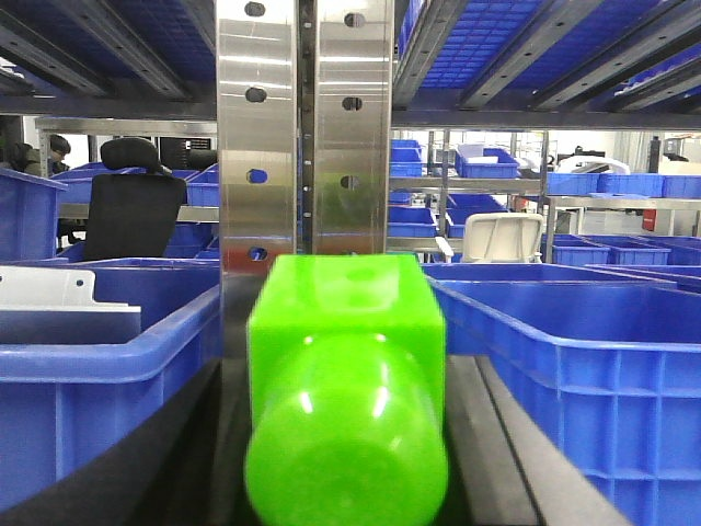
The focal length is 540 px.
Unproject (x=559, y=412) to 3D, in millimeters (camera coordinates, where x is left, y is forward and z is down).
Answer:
(-132, 325, 104)

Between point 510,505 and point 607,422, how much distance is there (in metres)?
0.294

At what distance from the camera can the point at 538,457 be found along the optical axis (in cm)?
8.1

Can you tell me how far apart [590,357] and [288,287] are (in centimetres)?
27.6

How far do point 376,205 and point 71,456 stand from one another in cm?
21.6

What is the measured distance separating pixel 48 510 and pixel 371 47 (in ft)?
1.017

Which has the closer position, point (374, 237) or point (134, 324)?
point (134, 324)

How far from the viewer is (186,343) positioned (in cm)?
33.5

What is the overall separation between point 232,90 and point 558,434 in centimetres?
28.3

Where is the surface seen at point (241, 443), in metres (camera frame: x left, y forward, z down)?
(0.017, 0.097, 0.036)

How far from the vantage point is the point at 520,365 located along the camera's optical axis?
371 mm

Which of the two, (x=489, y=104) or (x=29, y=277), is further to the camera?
(x=489, y=104)

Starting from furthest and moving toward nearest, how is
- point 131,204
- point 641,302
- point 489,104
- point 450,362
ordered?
point 131,204
point 489,104
point 641,302
point 450,362

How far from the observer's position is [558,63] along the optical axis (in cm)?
90.6

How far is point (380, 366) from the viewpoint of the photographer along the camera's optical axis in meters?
0.083

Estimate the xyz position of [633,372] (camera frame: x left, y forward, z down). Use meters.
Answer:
(-0.172, 0.318, 0.078)

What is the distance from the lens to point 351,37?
1.083 feet

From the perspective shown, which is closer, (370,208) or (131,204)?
(370,208)

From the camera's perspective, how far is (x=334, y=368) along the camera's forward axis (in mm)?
82

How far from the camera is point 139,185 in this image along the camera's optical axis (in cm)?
264.0

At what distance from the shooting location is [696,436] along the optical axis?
1.039ft

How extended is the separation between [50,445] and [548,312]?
0.606m

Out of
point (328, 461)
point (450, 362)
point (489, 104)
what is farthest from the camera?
point (489, 104)
